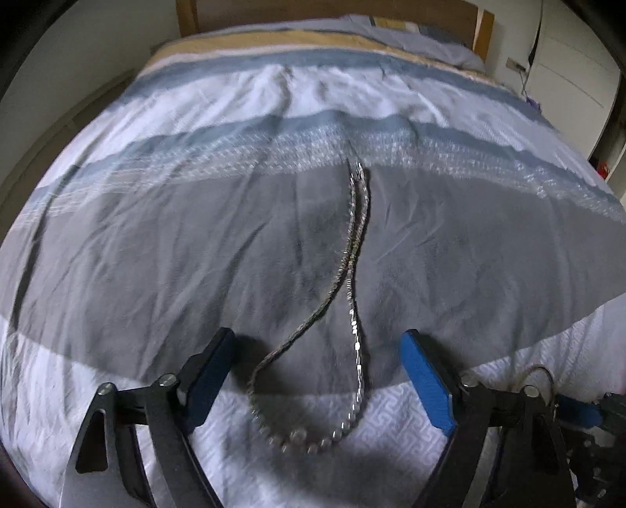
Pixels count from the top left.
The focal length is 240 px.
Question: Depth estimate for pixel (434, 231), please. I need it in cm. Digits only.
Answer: 14.6

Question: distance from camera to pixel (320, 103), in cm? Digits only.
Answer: 24.9

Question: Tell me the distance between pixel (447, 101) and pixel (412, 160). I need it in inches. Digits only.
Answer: 11.5

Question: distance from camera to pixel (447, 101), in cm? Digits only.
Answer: 31.9

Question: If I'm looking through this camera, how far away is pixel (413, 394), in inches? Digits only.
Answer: 3.8

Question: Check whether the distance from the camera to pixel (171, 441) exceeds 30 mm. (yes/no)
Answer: Yes.

